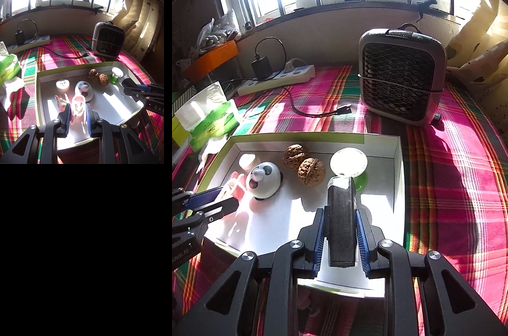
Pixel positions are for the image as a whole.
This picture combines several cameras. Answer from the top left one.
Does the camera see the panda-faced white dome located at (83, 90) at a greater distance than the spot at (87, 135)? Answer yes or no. Yes
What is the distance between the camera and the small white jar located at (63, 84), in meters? About 0.150 m.
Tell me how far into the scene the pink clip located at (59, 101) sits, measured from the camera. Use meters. The pink clip located at (59, 101) sits about 0.128 m away.
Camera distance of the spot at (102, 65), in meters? It's 0.203 m away.
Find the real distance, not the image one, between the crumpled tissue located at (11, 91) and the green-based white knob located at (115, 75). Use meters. My estimate is 0.250 m.
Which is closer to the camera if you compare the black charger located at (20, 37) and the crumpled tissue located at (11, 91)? The crumpled tissue is in front.
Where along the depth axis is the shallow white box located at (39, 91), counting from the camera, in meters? About 0.132 m from the camera.
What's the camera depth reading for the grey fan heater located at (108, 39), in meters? Close to 0.231 m.
